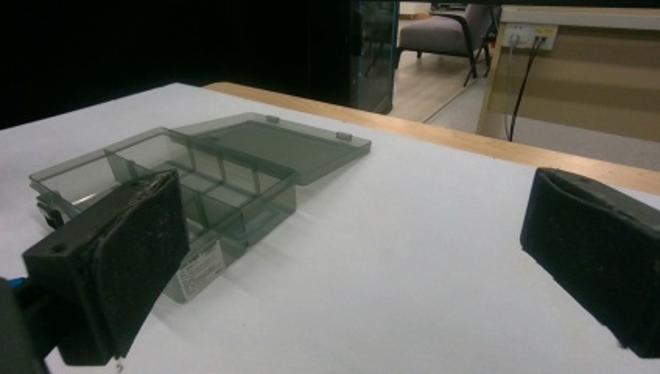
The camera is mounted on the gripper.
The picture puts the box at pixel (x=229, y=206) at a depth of 24.7 centimeters.
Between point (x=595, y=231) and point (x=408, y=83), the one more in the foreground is point (x=595, y=231).
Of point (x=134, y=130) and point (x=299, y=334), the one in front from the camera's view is point (x=299, y=334).
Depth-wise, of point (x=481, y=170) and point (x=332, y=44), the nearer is point (x=481, y=170).
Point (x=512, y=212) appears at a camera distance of 29.3 centimeters.
